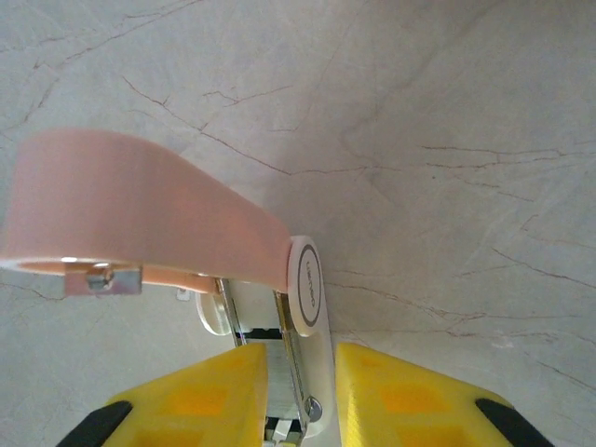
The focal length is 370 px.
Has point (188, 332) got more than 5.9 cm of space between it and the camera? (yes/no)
yes
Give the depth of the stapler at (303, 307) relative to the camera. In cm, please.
8.7
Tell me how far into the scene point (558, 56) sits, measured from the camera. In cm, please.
8.1
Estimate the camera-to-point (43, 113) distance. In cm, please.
12.4
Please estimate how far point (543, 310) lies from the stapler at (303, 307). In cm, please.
6.2
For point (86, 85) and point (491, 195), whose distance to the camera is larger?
point (86, 85)
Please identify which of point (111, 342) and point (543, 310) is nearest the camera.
point (543, 310)
